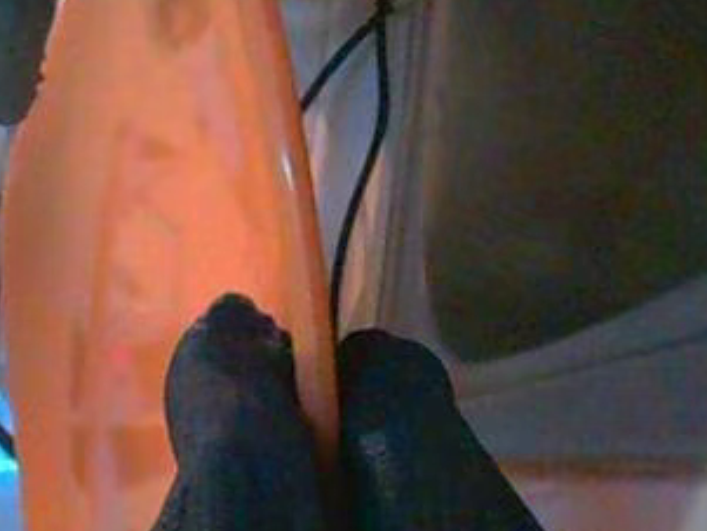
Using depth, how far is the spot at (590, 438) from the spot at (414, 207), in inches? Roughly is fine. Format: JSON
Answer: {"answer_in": 10}
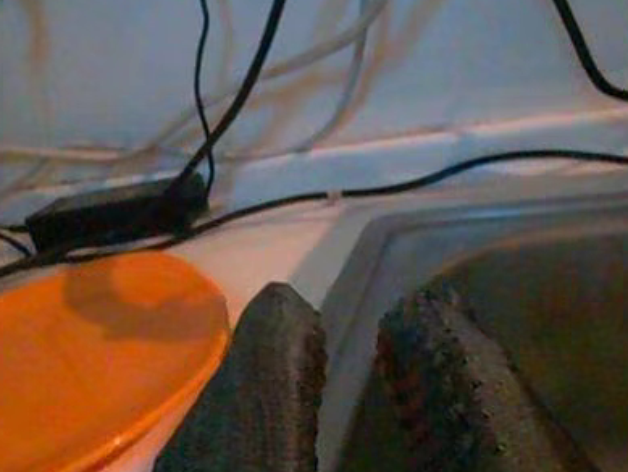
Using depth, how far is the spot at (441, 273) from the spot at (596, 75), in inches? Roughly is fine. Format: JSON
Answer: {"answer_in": 5}
